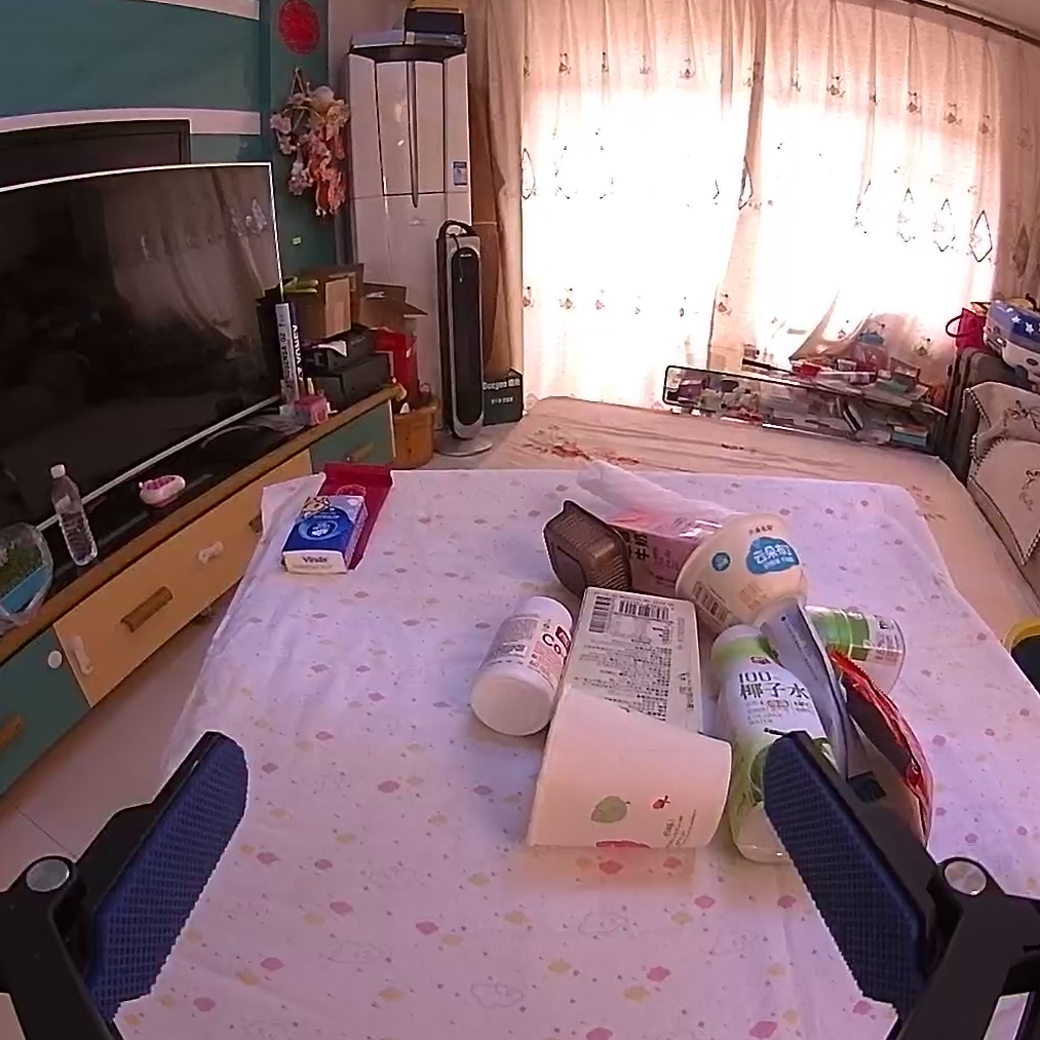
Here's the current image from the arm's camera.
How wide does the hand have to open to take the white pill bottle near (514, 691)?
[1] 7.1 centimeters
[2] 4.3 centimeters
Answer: [2]
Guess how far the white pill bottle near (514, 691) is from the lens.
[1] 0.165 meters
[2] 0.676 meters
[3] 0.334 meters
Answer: [3]
